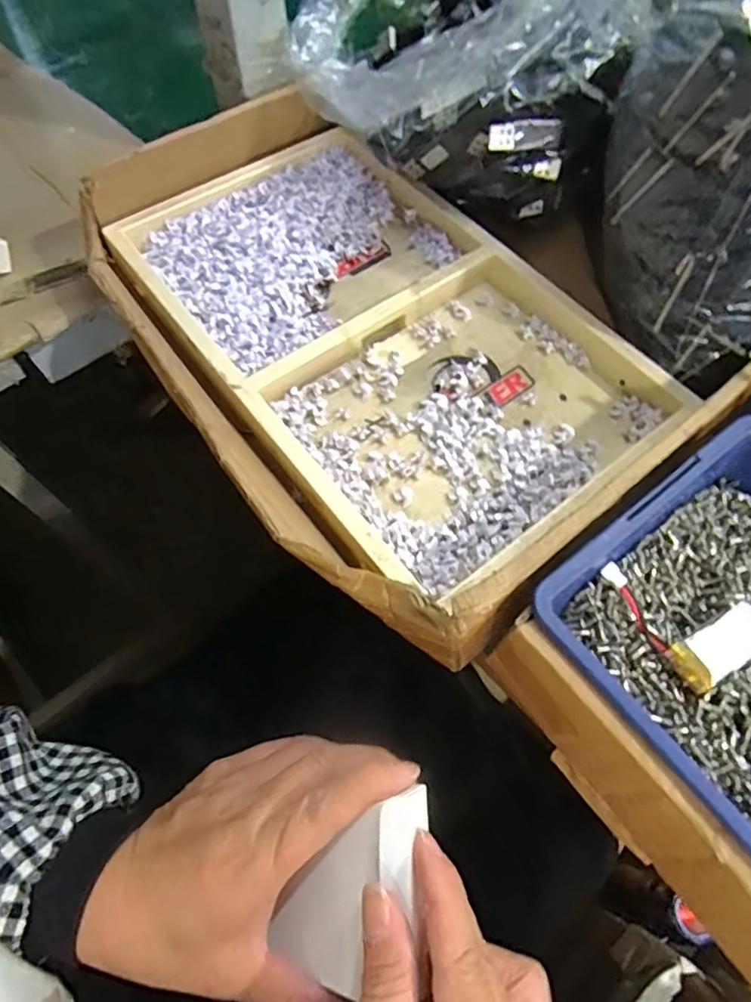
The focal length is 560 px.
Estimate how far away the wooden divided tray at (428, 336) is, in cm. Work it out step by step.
Edges: (138, 211), (564, 543)
Real size ≈ 32.2 cm
Apparent size = √((564 - 138)² + (543 - 211)²) = 540 px
Depth = focal length · real size / apparent size = 560 · 32.2 / 540 = 33.4 cm
